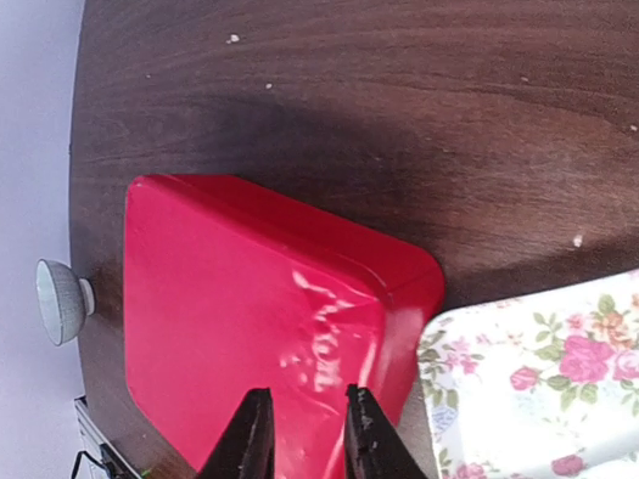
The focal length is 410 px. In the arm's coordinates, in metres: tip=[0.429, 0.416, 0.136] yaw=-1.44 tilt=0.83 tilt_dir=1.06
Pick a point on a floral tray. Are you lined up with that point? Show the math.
Floral tray: at (559, 382)
Where the gripper would land, going straight down: (457, 313)
Error right in the picture ≈ 0.047 m
Error up in the picture ≈ -0.033 m
Picture right, in the arm's axes = (cos(yaw), sin(yaw)) = (cos(-1.44), sin(-1.44)) = (0.130, -0.991)
Picture up, in the arm's axes = (-sin(yaw), cos(yaw)) = (0.991, 0.130)
Move = error right × picture right + error up × picture up = 0.047 × (0.130, -0.991) + (-0.033) × (0.991, 0.130) = (-0.027, -0.051) m
Goal = tip + move = (0.429, 0.416) + (-0.027, -0.051) = (0.402, 0.365) m
Length of the move = √((-0.027)² + (-0.051)²) = 0.058 m
Lined up (within 0.02 m)? 0.058 ≥ 0.02, so no
